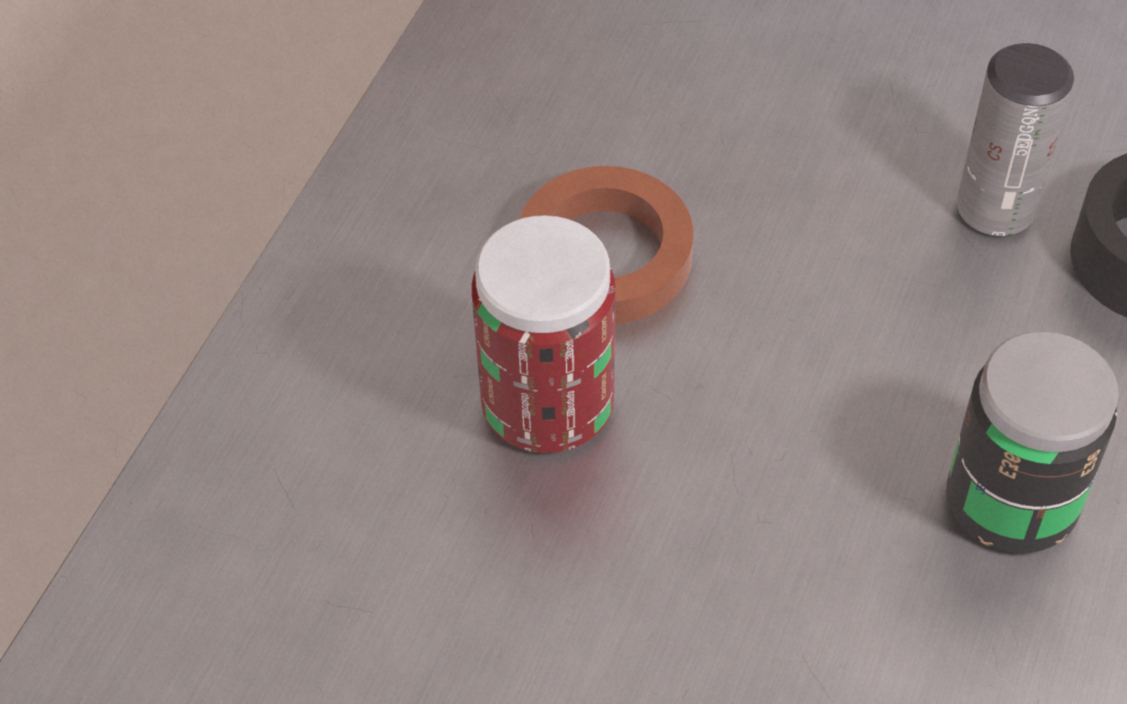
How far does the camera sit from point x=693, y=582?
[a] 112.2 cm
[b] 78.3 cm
[a]
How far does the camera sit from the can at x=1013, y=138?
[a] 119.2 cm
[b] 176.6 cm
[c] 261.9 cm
[a]
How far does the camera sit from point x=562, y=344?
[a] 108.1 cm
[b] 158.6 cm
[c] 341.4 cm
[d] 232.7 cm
[a]
